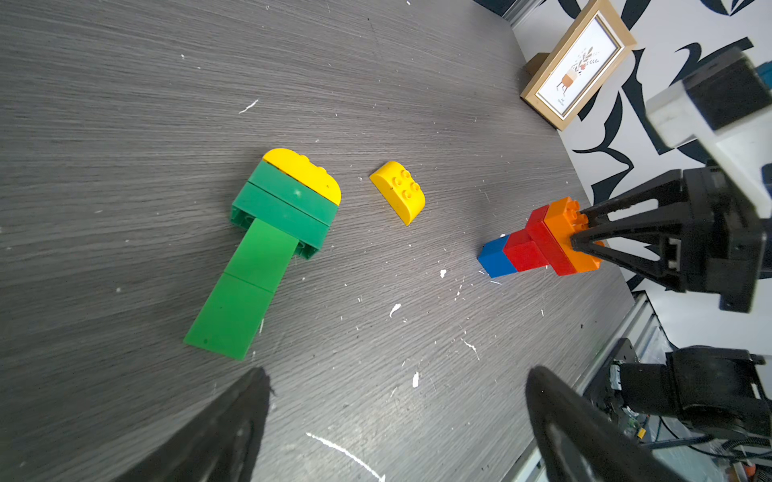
> How far forward along the approach axis does the orange brick located at x=564, y=219 sit relative to the gripper's fingertips (millimetres)?
165
> Say the depth of the lego located at x=400, y=189. Give it in millimetres.
274
> Which side of the fingers is the lego located at x=400, y=189 on, and how far over (millimetres)? Count right as positive.
8
> How much do the fingers need to go left or right to get in line with the orange brick located at x=564, y=219 (millimetres)? Count right as positive.
158
